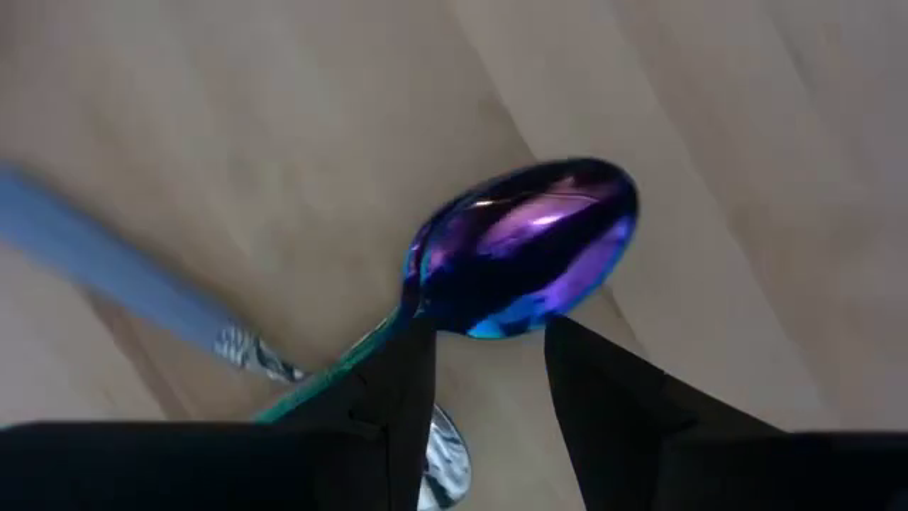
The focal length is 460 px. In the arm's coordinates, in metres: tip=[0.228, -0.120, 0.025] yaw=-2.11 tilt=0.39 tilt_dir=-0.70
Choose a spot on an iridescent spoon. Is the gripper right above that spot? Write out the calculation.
Iridescent spoon: at (525, 249)
Where the gripper would land: (488, 329)
Offset right in the picture ~ 0.009 m
Offset up in the picture ~ 0.023 m
Picture right, in the arm's axes = (cos(yaw), sin(yaw)) = (cos(-2.11), sin(-2.11)) = (-0.513, -0.858)
Picture up, in the arm's axes = (-sin(yaw), cos(yaw)) = (0.858, -0.513)
Move = offset right * picture right + offset up * picture up = 0.009 * (-0.513, -0.858) + 0.023 * (0.858, -0.513) = (0.015, -0.020) m
Target = tip + move = (0.228, -0.120) + (0.015, -0.020) = (0.243, -0.140) m
Length of the move = sqrt(0.015**2 + (-0.020)**2) = 0.025 m
Lined up (within 0.02 m)? 0.025 >= 0.02, so no
